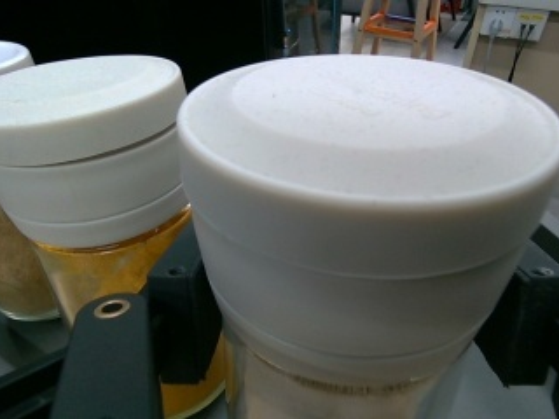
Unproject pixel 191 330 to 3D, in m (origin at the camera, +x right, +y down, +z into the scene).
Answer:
(-0.017, 0.024, 0.077)

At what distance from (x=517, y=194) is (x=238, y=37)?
1316 mm

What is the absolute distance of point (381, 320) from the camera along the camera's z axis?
0.190 feet

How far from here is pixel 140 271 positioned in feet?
0.432

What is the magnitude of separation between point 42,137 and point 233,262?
0.076 m

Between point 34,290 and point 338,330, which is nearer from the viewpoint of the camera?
point 338,330

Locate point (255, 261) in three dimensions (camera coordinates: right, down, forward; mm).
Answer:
(-3, 8, 57)

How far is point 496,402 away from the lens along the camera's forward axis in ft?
0.646

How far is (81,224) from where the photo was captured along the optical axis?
122 millimetres

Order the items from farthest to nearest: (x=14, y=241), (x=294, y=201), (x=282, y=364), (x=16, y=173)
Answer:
(x=14, y=241) → (x=16, y=173) → (x=282, y=364) → (x=294, y=201)

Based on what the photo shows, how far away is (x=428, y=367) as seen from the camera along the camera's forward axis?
6.7 centimetres

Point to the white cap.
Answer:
(372, 123)

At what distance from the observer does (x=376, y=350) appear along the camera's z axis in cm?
6.2

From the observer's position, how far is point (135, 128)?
11.3 centimetres

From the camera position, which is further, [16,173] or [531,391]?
[531,391]

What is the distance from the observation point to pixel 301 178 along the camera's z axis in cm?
4.9

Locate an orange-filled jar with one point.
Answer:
(88, 217)

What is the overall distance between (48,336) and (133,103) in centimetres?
15.9

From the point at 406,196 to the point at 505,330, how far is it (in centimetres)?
4.9
